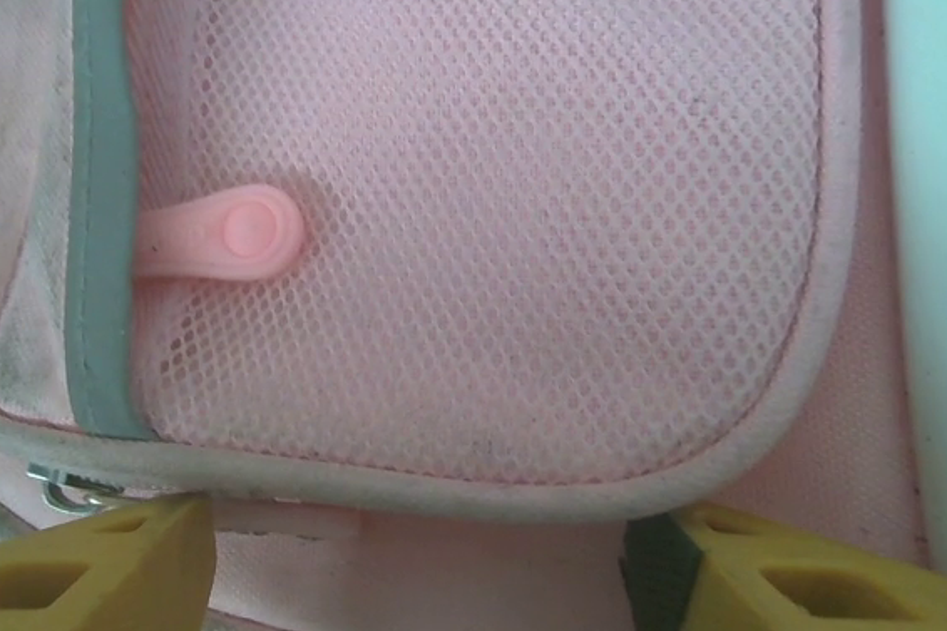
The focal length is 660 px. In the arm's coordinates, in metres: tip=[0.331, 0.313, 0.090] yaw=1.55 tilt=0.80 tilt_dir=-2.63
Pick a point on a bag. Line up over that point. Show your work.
Bag: at (551, 117)
Spot straight below the gripper: (424, 523)
Gap right in the picture ≈ 0.022 m
Gap up in the picture ≈ 0.056 m
Picture right, in the arm's axes = (cos(yaw), sin(yaw)) = (cos(1.55), sin(1.55)) = (0.021, 1.000)
Picture up, in the arm's axes = (-sin(yaw), cos(yaw)) = (-1.000, 0.021)
Move = gap right × picture right + gap up × picture up = 0.022 × (0.021, 1.000) + 0.056 × (-1.000, 0.021) = (-0.056, 0.023) m
Target = tip + move = (0.331, 0.313) + (-0.056, 0.023) = (0.275, 0.336) m
Length of the move = √((-0.056)² + 0.023²) = 0.061 m
Lined up to begin with (within 0.02 m)? 0.061 ≥ 0.02, so no
